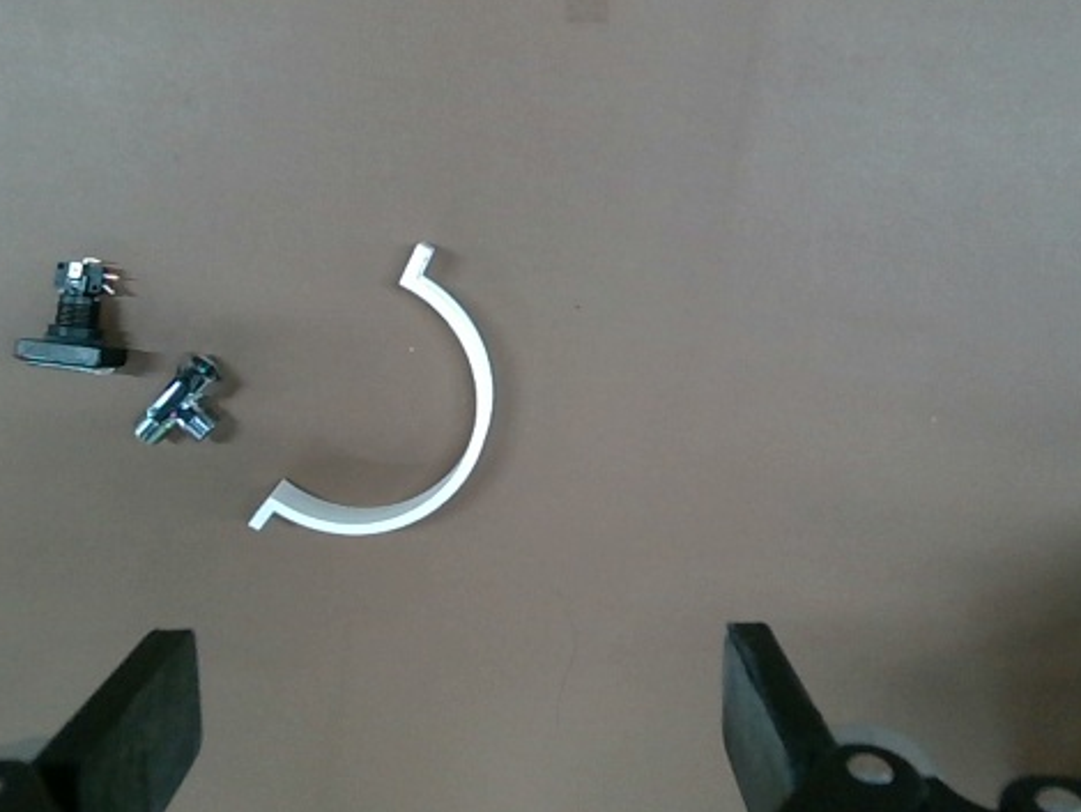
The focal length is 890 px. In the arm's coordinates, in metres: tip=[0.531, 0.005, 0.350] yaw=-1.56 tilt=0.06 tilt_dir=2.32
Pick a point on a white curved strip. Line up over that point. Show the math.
White curved strip: at (323, 516)
Where the gripper would land: (532, 337)
Gap right in the image ~ -0.123 m
Gap up in the image ~ -0.102 m
Image right, in the arm's axes = (cos(yaw), sin(yaw)) = (cos(-1.56), sin(-1.56)) = (0.011, -1.000)
Image up, in the arm's axes = (-sin(yaw), cos(yaw)) = (1.000, 0.011)
Move = gap right * image right + gap up * image up = -0.123 * (0.011, -1.000) + (-0.102) * (1.000, 0.011) = (-0.103, 0.122) m
Goal = tip + move = (0.531, 0.005) + (-0.103, 0.122) = (0.428, 0.127) m
Length of the move = sqrt((-0.103)**2 + 0.122**2) = 0.160 m
Lined up before the move (within 0.02 m)? 0.160 >= 0.02, so no
